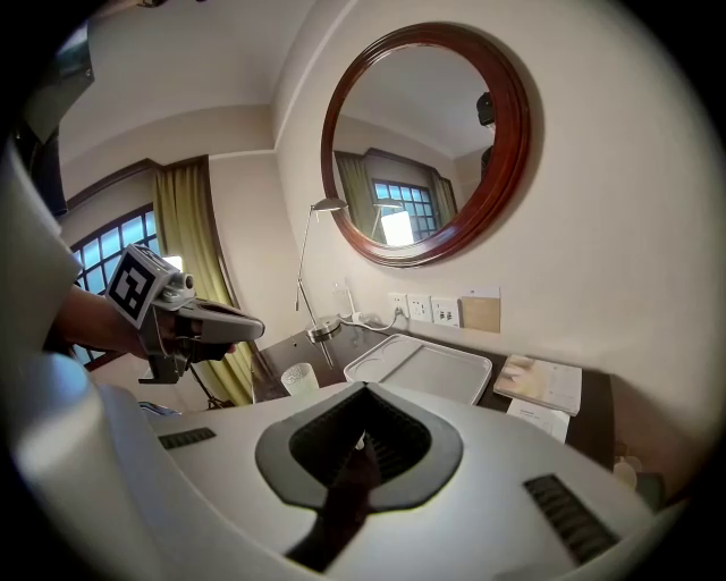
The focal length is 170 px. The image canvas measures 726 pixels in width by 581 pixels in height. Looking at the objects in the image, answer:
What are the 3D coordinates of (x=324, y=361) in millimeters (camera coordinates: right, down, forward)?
(-142, 236, 559)

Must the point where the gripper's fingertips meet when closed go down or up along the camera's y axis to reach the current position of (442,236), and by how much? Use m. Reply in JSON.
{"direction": "up", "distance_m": 0.194}

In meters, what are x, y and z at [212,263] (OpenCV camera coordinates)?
(-1.154, -0.223, 1.020)

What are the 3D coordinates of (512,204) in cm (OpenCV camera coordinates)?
(29.2, -17.7, 25.5)

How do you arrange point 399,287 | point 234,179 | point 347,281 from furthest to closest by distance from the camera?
1. point 234,179
2. point 347,281
3. point 399,287

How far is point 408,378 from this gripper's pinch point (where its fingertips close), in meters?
0.33

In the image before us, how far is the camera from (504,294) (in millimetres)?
327

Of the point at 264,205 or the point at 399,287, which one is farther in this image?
the point at 264,205

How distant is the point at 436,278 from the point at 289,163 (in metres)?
1.32

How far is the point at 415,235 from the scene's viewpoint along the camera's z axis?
45.9cm

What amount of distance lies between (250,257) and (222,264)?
21.6 cm

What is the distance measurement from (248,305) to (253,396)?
3.150 feet

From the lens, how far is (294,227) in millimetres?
1297

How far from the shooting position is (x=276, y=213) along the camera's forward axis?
49.81 inches

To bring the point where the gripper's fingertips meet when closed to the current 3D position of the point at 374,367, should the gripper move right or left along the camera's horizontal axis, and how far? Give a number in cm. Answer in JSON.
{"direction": "right", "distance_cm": 3.1}

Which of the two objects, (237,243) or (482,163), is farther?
(237,243)

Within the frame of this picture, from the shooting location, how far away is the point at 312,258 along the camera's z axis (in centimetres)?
118.8

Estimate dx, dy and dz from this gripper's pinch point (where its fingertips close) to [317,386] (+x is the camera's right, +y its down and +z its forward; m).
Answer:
(-0.110, 0.169, 0.263)

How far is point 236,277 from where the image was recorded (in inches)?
44.14

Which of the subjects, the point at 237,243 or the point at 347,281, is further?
the point at 237,243

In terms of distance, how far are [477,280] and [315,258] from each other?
1.00m

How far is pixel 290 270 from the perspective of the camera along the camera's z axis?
1.36 meters

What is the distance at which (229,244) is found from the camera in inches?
42.47

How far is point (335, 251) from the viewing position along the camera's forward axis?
0.89 m

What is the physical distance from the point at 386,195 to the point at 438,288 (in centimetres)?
33.1

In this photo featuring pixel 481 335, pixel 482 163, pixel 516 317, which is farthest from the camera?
pixel 481 335

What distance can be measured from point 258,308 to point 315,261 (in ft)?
2.02
